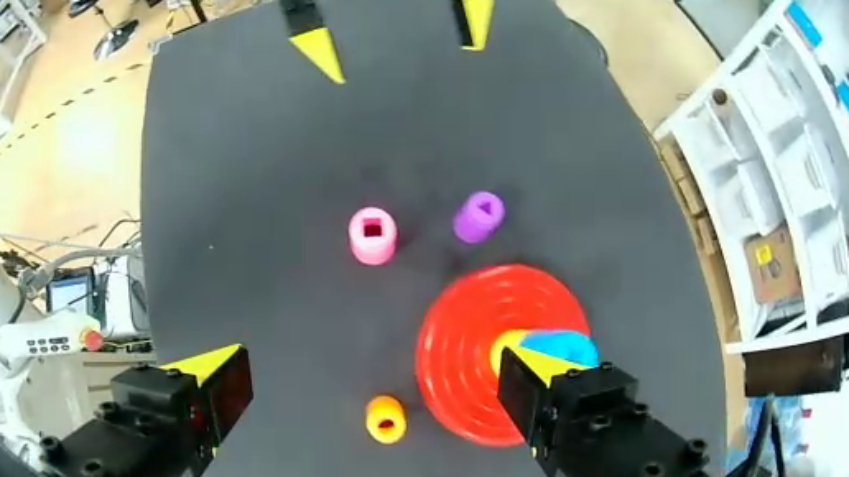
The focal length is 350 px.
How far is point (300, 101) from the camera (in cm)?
38.0
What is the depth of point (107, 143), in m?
1.20
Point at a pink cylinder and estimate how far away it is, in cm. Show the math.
Location: (371, 227)
Endpoints: (349, 236), (395, 236)
Size in pixels = 395 - 349 = 46 px
Real size ≈ 3.7 cm
Depth = focal length * real size / size in pixels = 350 * 3.7 / 46 = 28.2 cm
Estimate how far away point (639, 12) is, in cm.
160.6
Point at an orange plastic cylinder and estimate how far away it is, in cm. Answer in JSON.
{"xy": [385, 420], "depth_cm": 24.8}
